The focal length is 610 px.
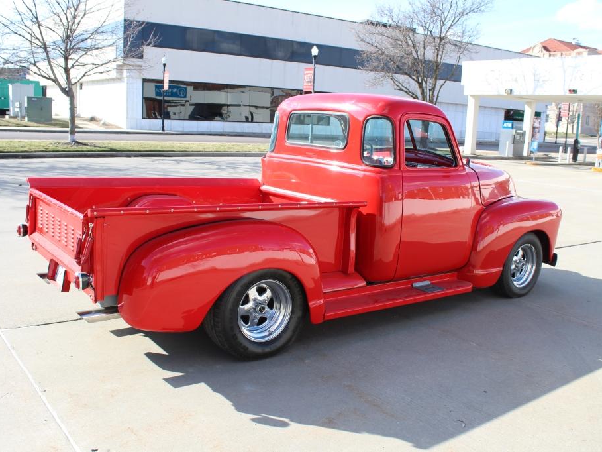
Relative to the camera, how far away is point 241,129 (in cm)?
4081

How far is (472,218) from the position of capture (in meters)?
5.73

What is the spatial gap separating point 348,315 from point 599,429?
6.07ft

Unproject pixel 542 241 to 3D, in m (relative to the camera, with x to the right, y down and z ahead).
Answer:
(2.57, 0.17, 6.48)

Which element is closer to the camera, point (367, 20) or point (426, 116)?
point (426, 116)

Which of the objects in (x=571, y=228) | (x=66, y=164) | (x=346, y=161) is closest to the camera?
(x=346, y=161)

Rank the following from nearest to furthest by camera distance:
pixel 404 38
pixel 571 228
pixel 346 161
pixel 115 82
pixel 346 161, pixel 571 228, pixel 404 38, pixel 115 82

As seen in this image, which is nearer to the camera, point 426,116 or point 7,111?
point 426,116

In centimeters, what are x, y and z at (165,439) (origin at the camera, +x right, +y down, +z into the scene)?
(-73, 114, 326)

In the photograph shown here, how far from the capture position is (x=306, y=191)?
18.4 feet

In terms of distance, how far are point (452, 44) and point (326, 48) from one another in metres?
13.9

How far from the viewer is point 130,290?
3779 millimetres

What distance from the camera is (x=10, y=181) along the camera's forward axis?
12.2 m

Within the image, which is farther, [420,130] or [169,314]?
[420,130]

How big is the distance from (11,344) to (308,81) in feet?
71.7

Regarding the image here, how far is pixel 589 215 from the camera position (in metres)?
12.0

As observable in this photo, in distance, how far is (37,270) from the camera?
20.3ft

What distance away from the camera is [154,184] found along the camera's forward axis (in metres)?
5.59

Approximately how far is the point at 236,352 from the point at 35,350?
1443mm

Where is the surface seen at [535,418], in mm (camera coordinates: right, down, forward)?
(1433, 1176, 3714)

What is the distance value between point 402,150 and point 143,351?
2.64m

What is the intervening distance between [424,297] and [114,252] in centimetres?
269

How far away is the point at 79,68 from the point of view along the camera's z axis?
132 ft
